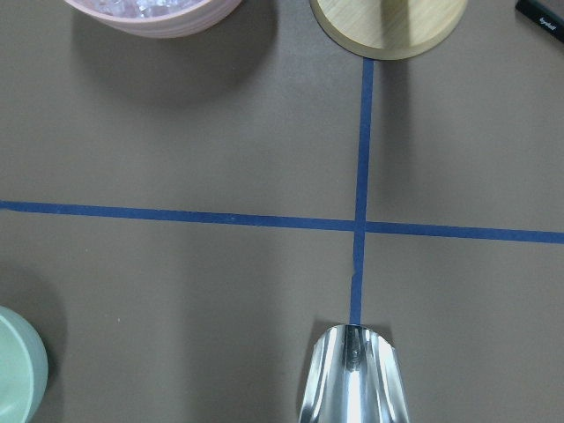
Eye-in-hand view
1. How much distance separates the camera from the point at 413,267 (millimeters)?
373 mm or so.
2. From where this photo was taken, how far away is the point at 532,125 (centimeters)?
Somewhere near 37.3 cm.
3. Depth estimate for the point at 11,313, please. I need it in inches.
It's 14.4 in away.
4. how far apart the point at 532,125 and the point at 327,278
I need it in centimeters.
~23.5 cm
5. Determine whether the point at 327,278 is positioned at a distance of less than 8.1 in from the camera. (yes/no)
no
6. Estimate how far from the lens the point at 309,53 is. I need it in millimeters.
388 mm, roughly.
